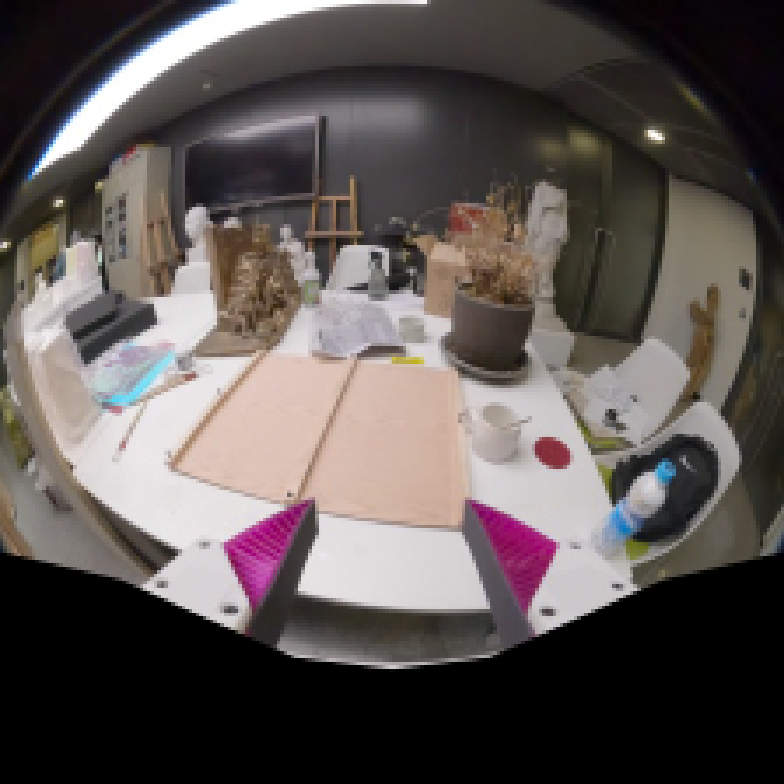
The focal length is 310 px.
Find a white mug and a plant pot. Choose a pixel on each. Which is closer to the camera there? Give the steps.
White mug: pixel (495, 432), depth ≈ 52.4 cm
Plant pot: pixel (488, 337), depth ≈ 73.8 cm
Compare the depths: 52.4 < 73.8
Closer to the camera: white mug
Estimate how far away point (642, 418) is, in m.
1.069
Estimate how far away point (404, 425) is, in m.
0.633
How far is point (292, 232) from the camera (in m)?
2.497
